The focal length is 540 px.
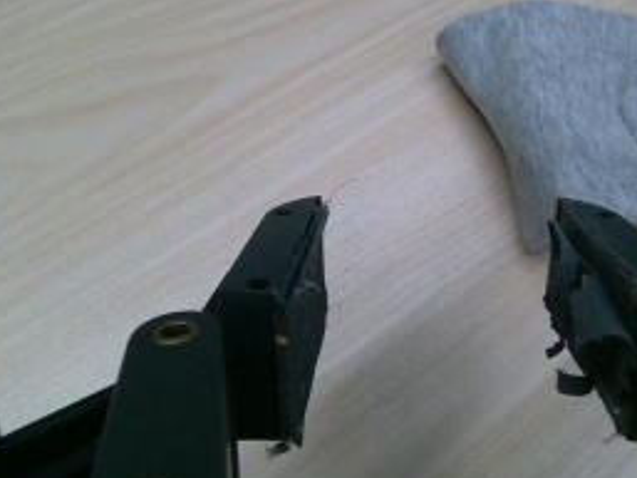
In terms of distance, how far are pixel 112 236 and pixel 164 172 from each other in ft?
0.08

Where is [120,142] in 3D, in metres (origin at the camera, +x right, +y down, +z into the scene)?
(-0.057, -0.028, 0.165)

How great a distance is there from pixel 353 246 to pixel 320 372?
3.4cm

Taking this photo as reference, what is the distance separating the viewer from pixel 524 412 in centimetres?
11.7

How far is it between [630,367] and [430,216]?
0.277ft

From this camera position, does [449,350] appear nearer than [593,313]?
No

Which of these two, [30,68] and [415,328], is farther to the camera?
[30,68]

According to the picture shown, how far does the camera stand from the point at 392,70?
0.574 feet

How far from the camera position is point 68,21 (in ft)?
0.64

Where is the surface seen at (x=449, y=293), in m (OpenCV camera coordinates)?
(0.033, 0.014, 0.133)

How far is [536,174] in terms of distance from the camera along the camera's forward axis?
0.436ft

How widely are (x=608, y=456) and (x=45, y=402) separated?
123mm

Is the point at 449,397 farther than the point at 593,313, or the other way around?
the point at 449,397

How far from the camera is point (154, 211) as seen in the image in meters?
0.15

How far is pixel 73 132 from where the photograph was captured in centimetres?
16.8

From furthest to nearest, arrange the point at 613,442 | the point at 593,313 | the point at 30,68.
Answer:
the point at 30,68 > the point at 613,442 > the point at 593,313

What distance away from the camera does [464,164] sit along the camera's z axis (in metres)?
0.15

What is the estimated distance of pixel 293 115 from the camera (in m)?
0.17

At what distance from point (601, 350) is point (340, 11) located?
160 mm

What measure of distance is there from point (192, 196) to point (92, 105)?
0.162 feet

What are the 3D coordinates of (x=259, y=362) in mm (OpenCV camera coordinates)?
(-7, 16, 70)

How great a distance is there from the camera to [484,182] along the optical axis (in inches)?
5.88

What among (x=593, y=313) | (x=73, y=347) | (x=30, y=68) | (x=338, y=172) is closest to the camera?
(x=593, y=313)
